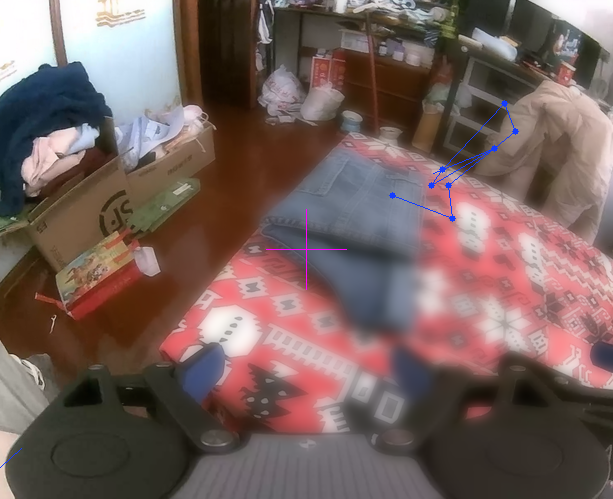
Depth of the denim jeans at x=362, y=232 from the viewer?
353 millimetres
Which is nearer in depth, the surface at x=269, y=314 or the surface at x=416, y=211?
the surface at x=269, y=314
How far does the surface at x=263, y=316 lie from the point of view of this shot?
314 millimetres
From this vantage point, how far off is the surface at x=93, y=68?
878 millimetres
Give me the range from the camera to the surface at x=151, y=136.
1127 millimetres
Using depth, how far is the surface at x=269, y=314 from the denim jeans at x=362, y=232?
141 millimetres
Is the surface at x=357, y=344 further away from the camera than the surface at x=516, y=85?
no
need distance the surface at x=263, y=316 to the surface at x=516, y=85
1885 millimetres
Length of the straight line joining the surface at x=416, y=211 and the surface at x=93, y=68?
1330 millimetres
